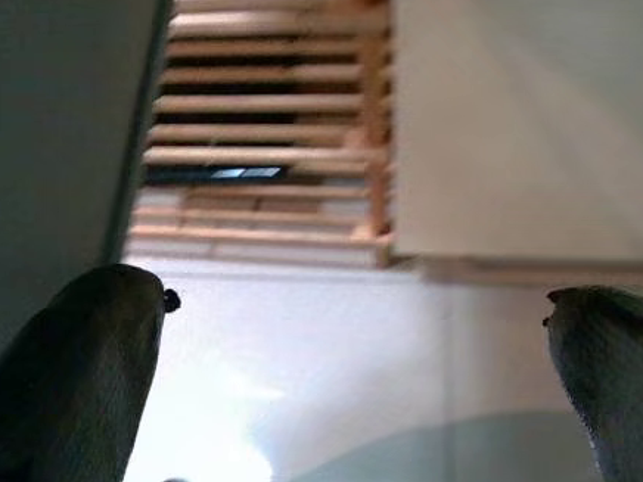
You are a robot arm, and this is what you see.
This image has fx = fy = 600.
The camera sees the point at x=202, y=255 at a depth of 82.5 centimeters.
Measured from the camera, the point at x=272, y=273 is 80.0 centimeters away.
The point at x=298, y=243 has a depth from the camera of 80.8 centimeters.
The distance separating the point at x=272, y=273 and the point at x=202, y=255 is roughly 10.4 centimeters.
